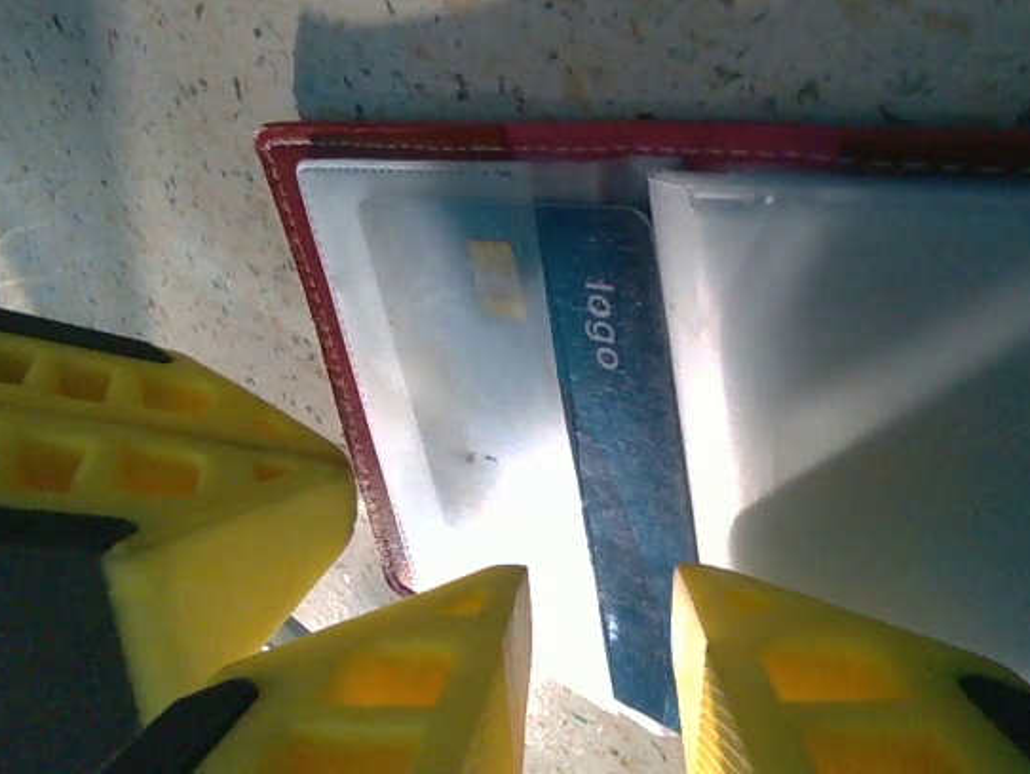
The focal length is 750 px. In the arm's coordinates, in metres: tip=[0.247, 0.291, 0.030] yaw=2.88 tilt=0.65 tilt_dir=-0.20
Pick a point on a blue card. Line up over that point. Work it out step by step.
Blue card: at (626, 470)
Spot straight below the gripper: (672, 525)
Offset right in the picture ≈ -0.007 m
Offset up in the picture ≈ 0.006 m
Picture right, in the arm's axes = (cos(yaw), sin(yaw)) = (cos(2.88), sin(2.88)) = (-0.966, 0.259)
Picture up, in the arm's axes = (-sin(yaw), cos(yaw)) = (-0.259, -0.966)
Move = offset right * picture right + offset up * picture up = -0.007 * (-0.966, 0.259) + 0.006 * (-0.259, -0.966) = (0.005, -0.008) m
New position = tip + move = (0.247, 0.291) + (0.005, -0.008) = (0.252, 0.283) m
Distance to move = sqrt(0.005^2 + (-0.008)^2) = 0.009 m
Lined up before the move (within 0.02 m)? 0.009 < 0.02, so yes
